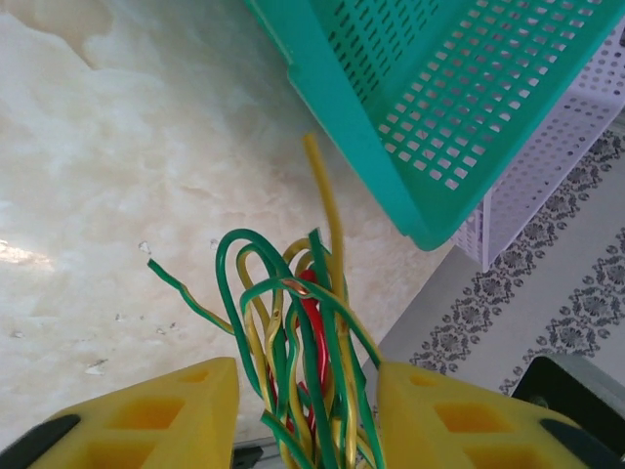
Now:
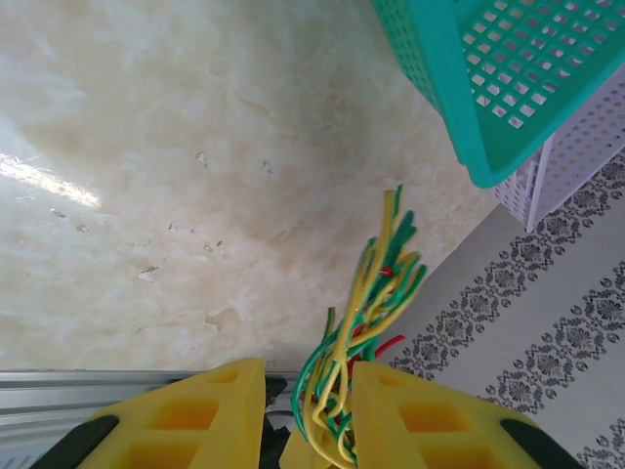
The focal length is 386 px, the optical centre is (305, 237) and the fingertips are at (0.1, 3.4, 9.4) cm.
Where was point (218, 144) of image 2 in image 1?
[161, 231]
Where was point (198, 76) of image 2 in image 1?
[133, 172]
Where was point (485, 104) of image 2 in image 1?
[422, 168]
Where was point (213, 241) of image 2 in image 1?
[166, 324]
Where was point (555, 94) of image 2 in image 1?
[484, 155]
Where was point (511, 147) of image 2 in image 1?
[452, 207]
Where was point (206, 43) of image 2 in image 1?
[138, 141]
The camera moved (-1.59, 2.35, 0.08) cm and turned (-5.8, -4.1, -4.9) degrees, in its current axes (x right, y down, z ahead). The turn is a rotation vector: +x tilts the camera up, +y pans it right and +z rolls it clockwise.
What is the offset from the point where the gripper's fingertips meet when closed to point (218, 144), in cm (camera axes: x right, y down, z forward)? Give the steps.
Same point in image 1: (161, 231)
Lens distortion: small
Corrected for the turn = (161, 231) rotated by (5.8, 4.1, 4.9) degrees = (193, 181)
Parallax in y = 181 - 144 = 37 px
Pixels from centre = 181 - 237 = -56 px
Depth = (focal length × move down - pixels from centre × move ahead) / parallax = (386 × 2.35 - (-56) × 0.08) / 37 = (907.1 - (-4.48)) / 37 = 911.58 / 37 = 24.6 cm
Right of the camera = (x - centre x) × depth / focal length = (218 - 305) × 24.6 / 386 = -5.5 cm
Down from the camera = (y - centre y) × depth / focal length = (144 - 237) × 24.6 / 386 = -5.9 cm
Offset = (right, down, depth) - fingertips = (-5.5, -5.9, 24.6) - (0.1, 3.4, 9.4) = (-5.6, -9.3, 15.2) cm
Between the fingers? no
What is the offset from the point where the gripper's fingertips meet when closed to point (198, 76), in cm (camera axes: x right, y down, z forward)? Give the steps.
Same point in image 1: (133, 172)
Lens distortion: small
Corrected for the turn = (133, 172) rotated by (5.8, 4.1, 4.9) degrees = (169, 120)
Parallax in y = 120 - 76 = 44 px
Pixels from centre = 120 - 237 = -117 px
Depth = (focal length × move down - pixels from centre × move ahead) / parallax = (386 × 2.35 - (-117) × 0.08) / 44 = (907.1 - (-9.36)) / 44 = 916.46 / 44 = 20.8 cm
Right of the camera = (x - centre x) × depth / focal length = (198 - 305) × 20.8 / 386 = -5.8 cm
Down from the camera = (y - centre y) × depth / focal length = (76 - 237) × 20.8 / 386 = -8.7 cm
Offset = (right, down, depth) - fingertips = (-5.8, -8.7, 20.8) - (0.1, 3.4, 9.4) = (-5.9, -12.1, 11.4) cm
Between the fingers? no
